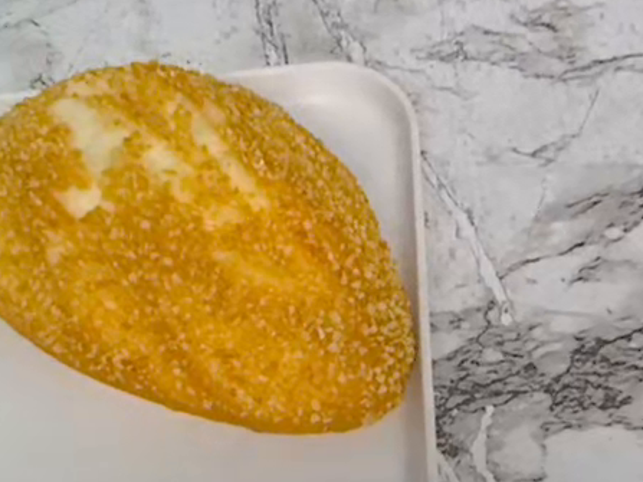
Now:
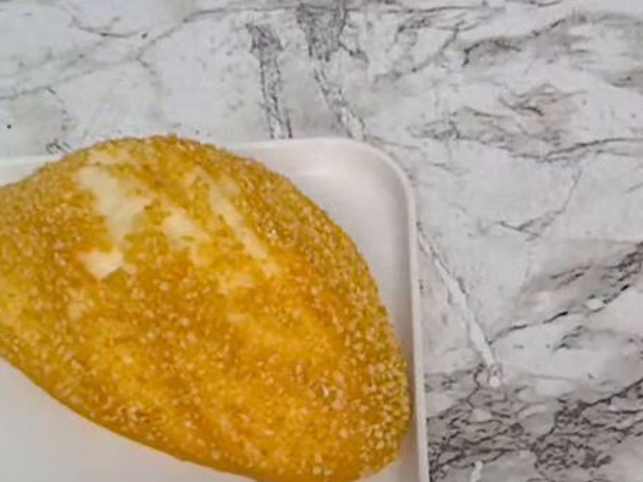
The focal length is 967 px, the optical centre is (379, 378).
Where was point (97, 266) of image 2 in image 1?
[74, 205]
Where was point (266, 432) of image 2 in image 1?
[260, 378]
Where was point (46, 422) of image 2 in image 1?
[33, 373]
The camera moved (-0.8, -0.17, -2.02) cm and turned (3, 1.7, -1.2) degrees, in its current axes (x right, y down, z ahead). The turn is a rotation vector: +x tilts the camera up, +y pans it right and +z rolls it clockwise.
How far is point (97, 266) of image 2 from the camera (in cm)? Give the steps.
In image 1: (74, 205)
Lens distortion: small, but non-square pixels can throw off triangulation
Depth ≈ 29.1 cm
